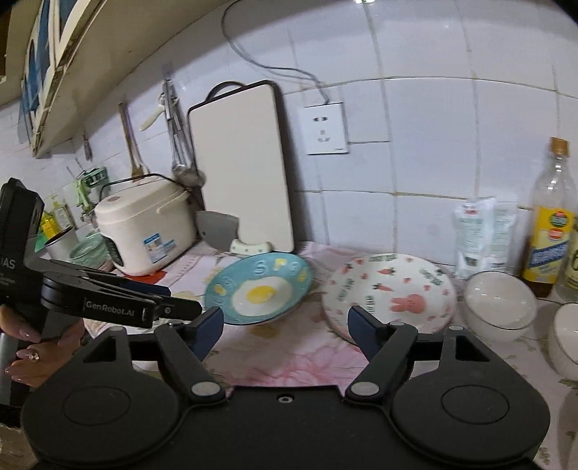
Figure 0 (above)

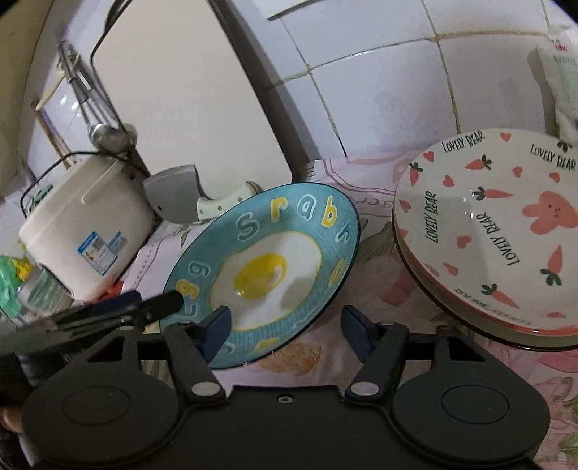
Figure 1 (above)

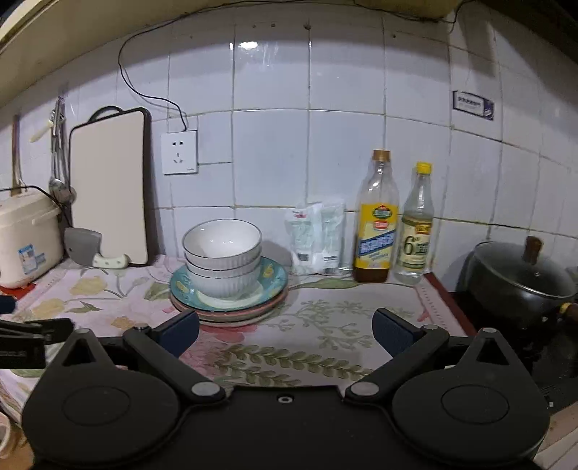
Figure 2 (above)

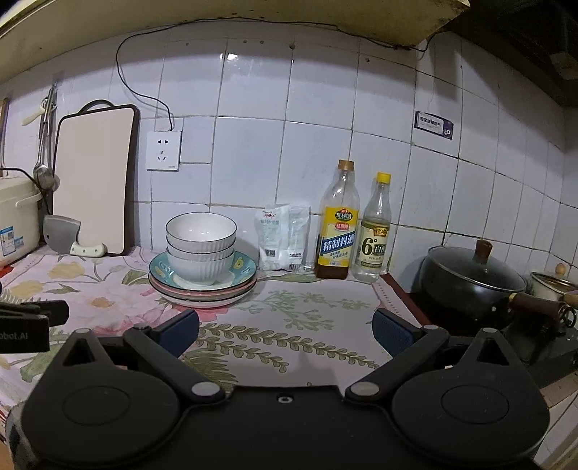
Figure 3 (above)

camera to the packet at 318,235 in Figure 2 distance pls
Approximately 532 mm.
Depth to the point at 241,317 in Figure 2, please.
364 mm, roughly.
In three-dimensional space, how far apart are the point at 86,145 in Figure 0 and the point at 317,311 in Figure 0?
Looks like 1429 mm.
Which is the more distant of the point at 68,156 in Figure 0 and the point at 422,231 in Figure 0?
Farther: the point at 68,156 in Figure 0
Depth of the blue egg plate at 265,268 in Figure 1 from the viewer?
Roughly 248 mm from the viewpoint.
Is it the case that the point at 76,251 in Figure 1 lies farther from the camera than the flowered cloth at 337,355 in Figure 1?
yep
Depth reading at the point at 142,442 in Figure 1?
36 mm.
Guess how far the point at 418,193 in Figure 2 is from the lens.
Looks like 479 mm.
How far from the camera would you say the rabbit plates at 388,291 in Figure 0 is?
I'd say 405 mm.
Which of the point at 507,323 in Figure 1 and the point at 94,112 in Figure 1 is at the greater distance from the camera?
The more distant is the point at 94,112 in Figure 1.
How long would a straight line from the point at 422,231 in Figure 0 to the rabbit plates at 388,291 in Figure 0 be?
About 146 mm.
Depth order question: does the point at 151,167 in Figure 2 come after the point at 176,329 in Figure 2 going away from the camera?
yep
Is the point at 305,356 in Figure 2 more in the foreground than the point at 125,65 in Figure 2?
yep
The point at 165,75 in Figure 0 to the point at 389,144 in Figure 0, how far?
My estimate is 614 mm.
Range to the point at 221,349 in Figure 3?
The depth is 343 mm.
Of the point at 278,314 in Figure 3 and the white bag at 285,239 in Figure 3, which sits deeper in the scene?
Farther: the white bag at 285,239 in Figure 3
